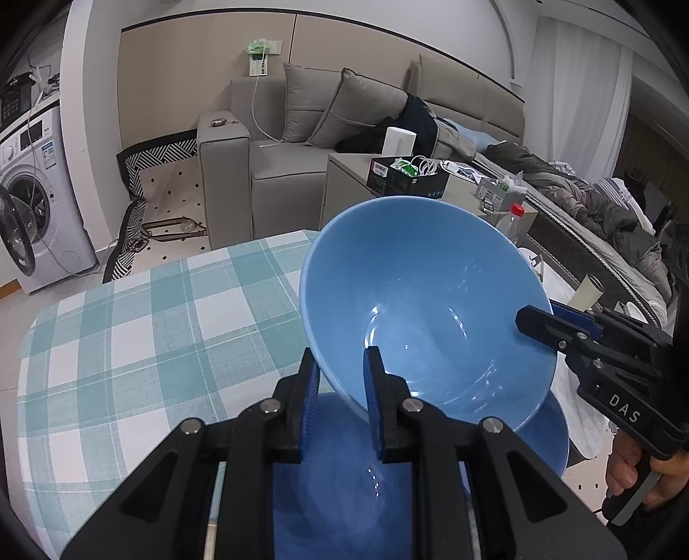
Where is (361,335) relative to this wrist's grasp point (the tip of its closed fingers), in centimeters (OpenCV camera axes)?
(1.4, 0.0, 5.4)

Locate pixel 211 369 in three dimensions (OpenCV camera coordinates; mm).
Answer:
(-159, 101, 282)

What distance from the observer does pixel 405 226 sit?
0.630 feet

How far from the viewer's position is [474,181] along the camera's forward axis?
0.837 metres

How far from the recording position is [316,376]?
0.105 meters

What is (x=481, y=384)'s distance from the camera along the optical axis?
0.162 m

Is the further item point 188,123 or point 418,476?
point 188,123

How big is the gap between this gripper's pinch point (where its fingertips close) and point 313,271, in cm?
4.7

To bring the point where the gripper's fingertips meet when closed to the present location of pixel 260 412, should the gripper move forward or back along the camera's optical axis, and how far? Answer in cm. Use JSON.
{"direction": "back", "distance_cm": 5.7}

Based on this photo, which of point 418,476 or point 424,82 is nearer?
point 418,476

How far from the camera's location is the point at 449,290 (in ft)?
0.673

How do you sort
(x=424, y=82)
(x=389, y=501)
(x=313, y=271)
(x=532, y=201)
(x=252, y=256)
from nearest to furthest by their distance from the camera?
(x=313, y=271) < (x=389, y=501) < (x=252, y=256) < (x=532, y=201) < (x=424, y=82)

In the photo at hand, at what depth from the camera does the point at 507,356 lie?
0.519 ft

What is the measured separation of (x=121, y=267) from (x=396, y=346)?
1297 millimetres

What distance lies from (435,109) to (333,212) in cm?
154.5

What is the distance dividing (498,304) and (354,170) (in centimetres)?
60.0

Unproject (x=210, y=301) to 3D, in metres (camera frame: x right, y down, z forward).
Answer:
(-0.194, 0.022, 0.355)

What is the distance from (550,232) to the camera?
3.469ft

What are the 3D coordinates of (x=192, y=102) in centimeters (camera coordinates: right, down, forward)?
(-85.5, -104.6, 104.6)

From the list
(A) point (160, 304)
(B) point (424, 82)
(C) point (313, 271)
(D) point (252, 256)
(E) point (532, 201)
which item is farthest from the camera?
(B) point (424, 82)

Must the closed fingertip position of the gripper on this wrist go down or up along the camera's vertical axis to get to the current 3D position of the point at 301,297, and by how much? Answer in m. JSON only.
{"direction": "up", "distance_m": 0.029}

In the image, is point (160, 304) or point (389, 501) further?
point (160, 304)

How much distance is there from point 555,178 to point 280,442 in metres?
1.814

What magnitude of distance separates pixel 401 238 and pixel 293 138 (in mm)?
1330

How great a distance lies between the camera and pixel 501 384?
149 millimetres

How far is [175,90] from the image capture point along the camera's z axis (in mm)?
938

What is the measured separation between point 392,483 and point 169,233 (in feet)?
4.616
